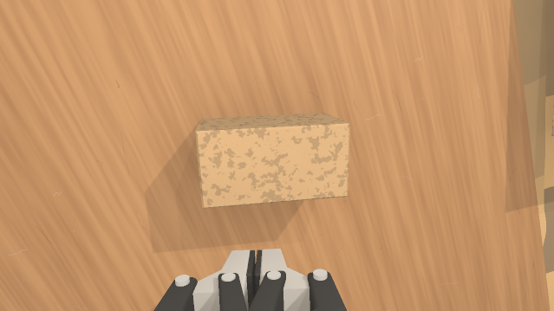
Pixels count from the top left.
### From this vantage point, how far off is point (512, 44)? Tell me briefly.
Approximately 175 mm.

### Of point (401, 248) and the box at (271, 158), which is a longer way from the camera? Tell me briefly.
Point (401, 248) is the farther one.

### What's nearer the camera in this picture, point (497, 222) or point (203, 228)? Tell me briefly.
Point (203, 228) is closest.

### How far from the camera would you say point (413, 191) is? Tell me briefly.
Somewhere near 188 mm.

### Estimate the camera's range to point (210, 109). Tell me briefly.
It's roughly 159 mm from the lens.

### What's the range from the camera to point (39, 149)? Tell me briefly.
About 152 mm.

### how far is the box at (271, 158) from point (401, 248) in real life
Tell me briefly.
Roughly 113 mm in a straight line.

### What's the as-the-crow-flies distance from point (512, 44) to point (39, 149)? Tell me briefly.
About 242 mm apart.

